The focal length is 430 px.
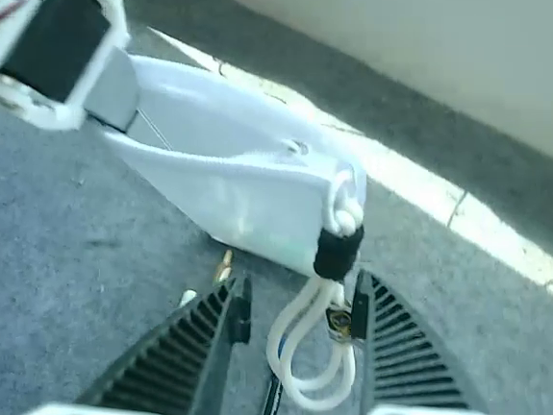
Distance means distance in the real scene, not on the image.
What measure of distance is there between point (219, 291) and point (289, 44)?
1.587ft

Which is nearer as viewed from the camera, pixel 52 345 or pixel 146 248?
pixel 52 345

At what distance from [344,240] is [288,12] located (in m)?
0.483

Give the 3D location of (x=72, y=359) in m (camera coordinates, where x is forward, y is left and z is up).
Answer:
(0.310, 0.143, -0.107)

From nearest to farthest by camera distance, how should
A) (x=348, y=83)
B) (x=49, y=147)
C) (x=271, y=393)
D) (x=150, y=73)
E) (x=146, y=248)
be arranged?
(x=150, y=73)
(x=271, y=393)
(x=146, y=248)
(x=49, y=147)
(x=348, y=83)

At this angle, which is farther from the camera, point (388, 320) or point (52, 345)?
point (52, 345)

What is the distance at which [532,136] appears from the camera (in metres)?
0.430

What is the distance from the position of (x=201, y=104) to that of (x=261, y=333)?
195 millimetres

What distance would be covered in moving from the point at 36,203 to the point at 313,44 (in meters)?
0.361

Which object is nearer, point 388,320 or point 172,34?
point 388,320

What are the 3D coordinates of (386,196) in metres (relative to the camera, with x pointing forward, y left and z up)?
(0.397, -0.101, 0.010)

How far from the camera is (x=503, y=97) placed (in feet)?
1.397

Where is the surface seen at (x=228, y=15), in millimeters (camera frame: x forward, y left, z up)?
(580, 64, 257)

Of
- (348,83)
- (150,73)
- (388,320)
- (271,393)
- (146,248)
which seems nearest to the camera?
(388,320)

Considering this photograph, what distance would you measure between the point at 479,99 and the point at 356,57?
155 mm

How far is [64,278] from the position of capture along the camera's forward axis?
347 millimetres

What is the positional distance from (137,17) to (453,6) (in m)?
0.393

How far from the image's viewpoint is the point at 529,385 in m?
0.298

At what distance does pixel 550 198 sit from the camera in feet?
1.300

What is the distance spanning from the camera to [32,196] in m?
0.395

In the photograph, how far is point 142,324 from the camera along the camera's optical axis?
324 mm

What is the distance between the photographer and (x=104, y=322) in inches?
12.81

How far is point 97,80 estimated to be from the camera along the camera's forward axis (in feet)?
0.469
